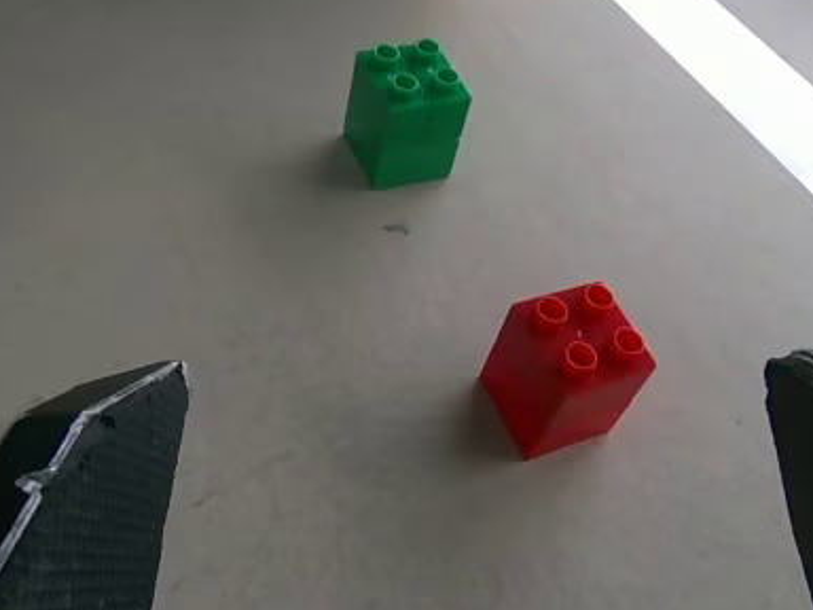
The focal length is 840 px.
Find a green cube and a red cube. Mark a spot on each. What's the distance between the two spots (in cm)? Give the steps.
Green cube: at (409, 102), depth ≈ 26.2 cm
Red cube: at (564, 367), depth ≈ 20.2 cm
Gap in the image plane ≈ 8.6 cm
Depth gap = 26.2 − 20.2 = 6.0 cm
Straight-line distance = √(gap in the image plane² + depth gap²) = √(8.6² + 6.0²) = 10.5 cm
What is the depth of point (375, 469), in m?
0.216
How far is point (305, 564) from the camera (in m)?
0.197
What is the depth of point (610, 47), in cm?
36.4
